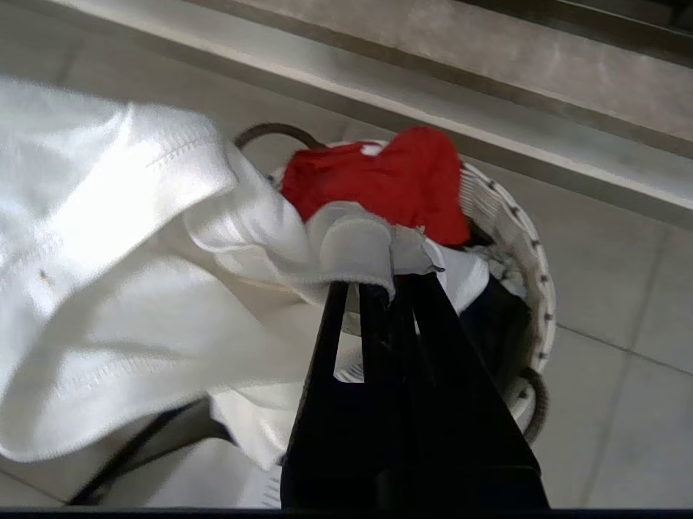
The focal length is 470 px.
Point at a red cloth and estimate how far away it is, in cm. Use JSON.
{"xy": [404, 181], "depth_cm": 48.6}
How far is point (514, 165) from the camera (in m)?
0.843
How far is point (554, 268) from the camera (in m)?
0.828
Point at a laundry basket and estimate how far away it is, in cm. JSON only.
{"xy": [499, 217], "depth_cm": 55.0}
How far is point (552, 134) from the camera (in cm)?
72.5
